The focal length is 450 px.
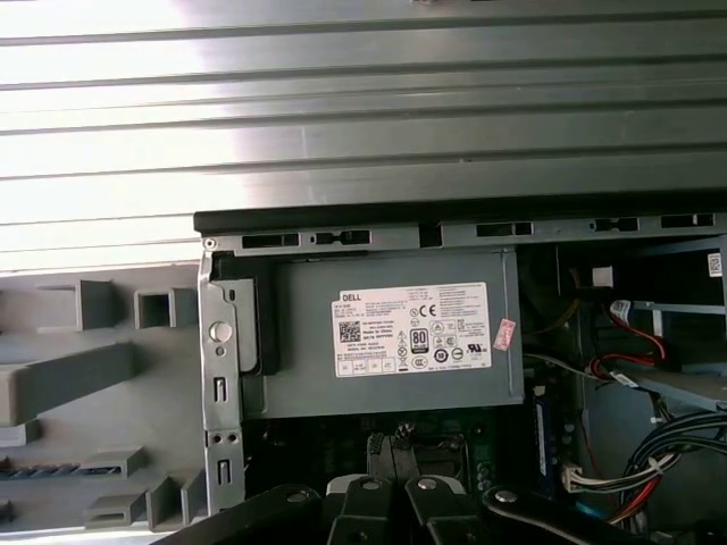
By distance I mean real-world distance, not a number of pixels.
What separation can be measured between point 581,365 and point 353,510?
322 mm

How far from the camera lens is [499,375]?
0.223m

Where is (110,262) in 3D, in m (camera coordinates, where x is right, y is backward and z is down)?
(-0.211, -0.377, -0.013)

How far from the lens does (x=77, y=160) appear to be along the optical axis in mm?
379

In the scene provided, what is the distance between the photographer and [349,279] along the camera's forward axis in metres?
0.223

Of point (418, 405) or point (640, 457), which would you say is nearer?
point (418, 405)

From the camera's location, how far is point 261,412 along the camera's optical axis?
22.0 cm

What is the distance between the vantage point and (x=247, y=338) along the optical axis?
0.209 m

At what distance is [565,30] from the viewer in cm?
38.9

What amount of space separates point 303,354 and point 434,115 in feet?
0.847

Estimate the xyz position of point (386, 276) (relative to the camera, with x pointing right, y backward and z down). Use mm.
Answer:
(12, -223, -1)

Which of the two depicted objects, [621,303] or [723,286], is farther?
[621,303]

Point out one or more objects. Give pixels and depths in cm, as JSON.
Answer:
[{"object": "blue board", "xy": [545, 436], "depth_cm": 33.7}, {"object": "holder", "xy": [68, 380], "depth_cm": 28.3}, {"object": "blue strip", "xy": [46, 468], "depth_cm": 35.9}, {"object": "power supply", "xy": [386, 342], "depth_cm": 22.2}]

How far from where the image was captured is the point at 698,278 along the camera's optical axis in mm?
249

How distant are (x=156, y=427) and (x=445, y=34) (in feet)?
1.355

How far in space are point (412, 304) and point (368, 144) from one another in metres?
0.205

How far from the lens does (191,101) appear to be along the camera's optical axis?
382 mm
